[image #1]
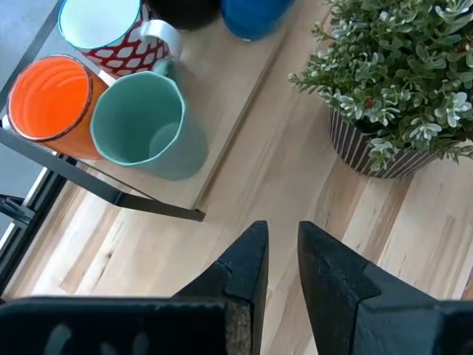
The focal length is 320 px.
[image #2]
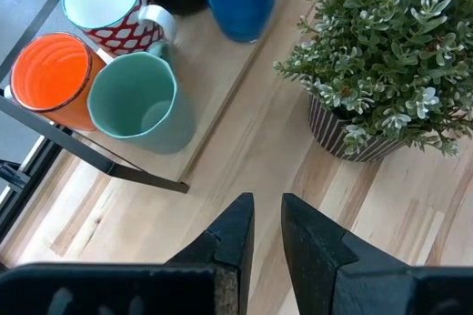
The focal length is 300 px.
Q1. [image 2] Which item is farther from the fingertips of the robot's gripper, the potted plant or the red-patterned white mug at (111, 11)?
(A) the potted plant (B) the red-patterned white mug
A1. B

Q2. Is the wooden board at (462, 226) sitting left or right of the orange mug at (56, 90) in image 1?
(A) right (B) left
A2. A

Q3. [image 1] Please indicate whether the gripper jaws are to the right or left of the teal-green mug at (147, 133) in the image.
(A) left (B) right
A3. B

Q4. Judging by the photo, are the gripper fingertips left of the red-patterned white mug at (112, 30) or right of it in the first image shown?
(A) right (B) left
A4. A

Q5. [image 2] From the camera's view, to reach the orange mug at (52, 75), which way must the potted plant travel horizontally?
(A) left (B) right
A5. A

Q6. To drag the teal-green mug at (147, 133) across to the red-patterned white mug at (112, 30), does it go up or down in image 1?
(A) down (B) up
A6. B

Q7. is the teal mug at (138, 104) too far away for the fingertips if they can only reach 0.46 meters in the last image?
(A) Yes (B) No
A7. B

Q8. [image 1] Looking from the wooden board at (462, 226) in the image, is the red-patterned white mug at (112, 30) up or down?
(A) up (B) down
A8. A

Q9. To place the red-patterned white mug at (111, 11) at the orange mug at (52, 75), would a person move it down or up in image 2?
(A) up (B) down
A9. B

